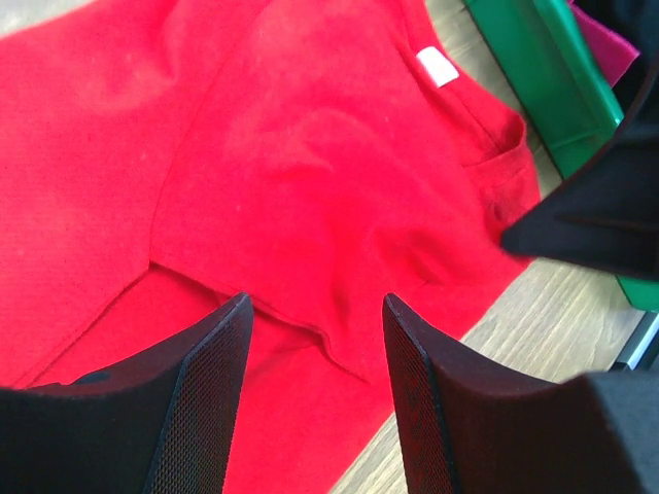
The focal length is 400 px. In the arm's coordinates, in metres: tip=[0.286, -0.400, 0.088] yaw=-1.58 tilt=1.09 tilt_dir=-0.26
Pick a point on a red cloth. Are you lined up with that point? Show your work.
Red cloth: at (204, 149)
Where the gripper would land if lowered straight down: (272, 305)
Offset right in the picture ~ -0.035 m
Offset up in the picture ~ 0.077 m
Picture right, in the arm's axes = (cos(yaw), sin(yaw)) = (cos(-1.58), sin(-1.58)) = (-0.009, -1.000)
Picture up, in the arm's axes = (-sin(yaw), cos(yaw)) = (1.000, -0.009)
Move = offset right * picture right + offset up * picture up = -0.035 * (-0.009, -1.000) + 0.077 * (1.000, -0.009) = (0.077, 0.034) m
Target = tip + move = (0.286, -0.400) + (0.077, 0.034) = (0.363, -0.366) m
Distance to move = sqrt(0.077**2 + 0.034**2) = 0.084 m
Lined up (within 0.02 m)? 0.084 >= 0.02, so no
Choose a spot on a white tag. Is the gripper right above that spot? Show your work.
White tag: at (443, 72)
Where the gripper would land if lowered straight down: (272, 305)
Offset right in the picture ~ 0.112 m
Offset up in the picture ~ 0.154 m
Picture right, in the arm's axes = (cos(yaw), sin(yaw)) = (cos(-1.58), sin(-1.58)) = (-0.009, -1.000)
Picture up, in the arm's axes = (-sin(yaw), cos(yaw)) = (1.000, -0.009)
Move = offset right * picture right + offset up * picture up = 0.112 * (-0.009, -1.000) + 0.154 * (1.000, -0.009) = (0.153, -0.113) m
Target = tip + move = (0.286, -0.400) + (0.153, -0.113) = (0.439, -0.513) m
Distance to move = sqrt(0.153**2 + (-0.113)**2) = 0.190 m
Lined up (within 0.02 m)? 0.190 >= 0.02, so no
